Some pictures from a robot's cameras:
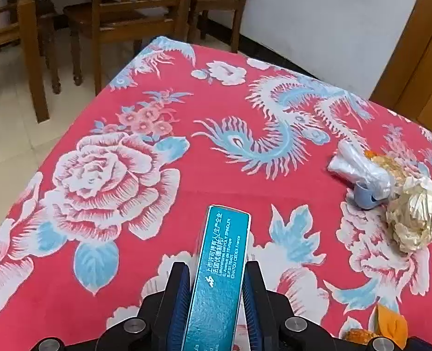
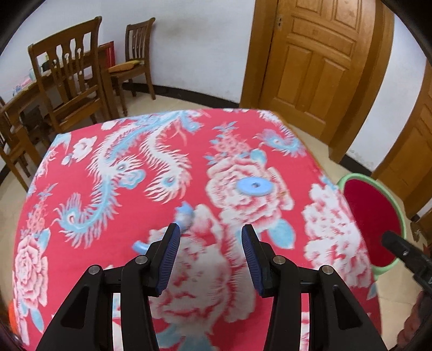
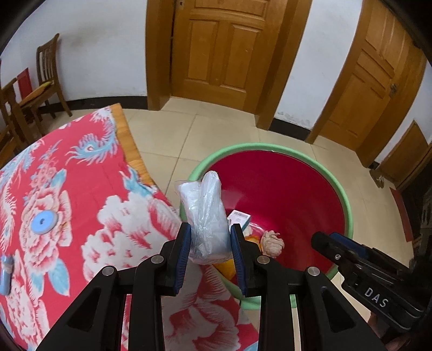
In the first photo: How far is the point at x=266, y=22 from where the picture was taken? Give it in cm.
163.1 cm
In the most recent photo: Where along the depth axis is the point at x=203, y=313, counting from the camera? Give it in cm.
10.5 cm
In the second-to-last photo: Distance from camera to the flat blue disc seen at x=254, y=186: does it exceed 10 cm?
Yes
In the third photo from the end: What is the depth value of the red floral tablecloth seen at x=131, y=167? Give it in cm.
23.3 cm
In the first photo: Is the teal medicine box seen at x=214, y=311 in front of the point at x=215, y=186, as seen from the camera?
Yes
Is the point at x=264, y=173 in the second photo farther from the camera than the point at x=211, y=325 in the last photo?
Yes
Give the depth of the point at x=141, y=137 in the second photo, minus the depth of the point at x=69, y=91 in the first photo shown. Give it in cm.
-98.9 cm
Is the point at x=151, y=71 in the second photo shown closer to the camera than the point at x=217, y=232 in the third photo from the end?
No
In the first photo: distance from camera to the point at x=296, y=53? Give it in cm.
157.5 cm
